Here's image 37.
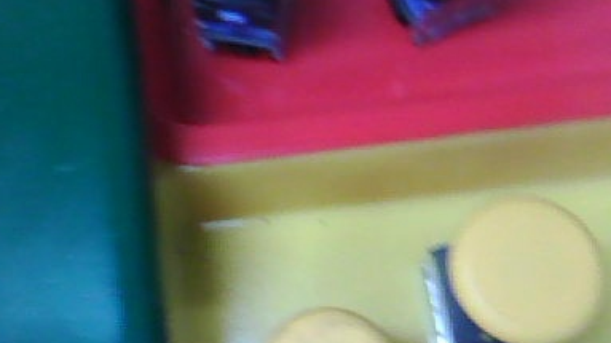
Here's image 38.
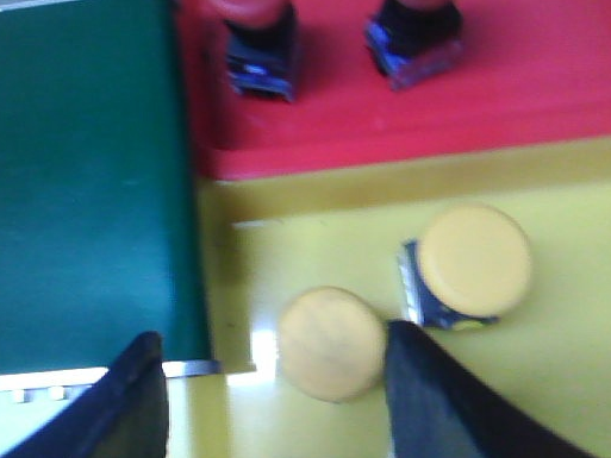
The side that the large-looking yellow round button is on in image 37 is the right.
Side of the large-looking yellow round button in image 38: right.
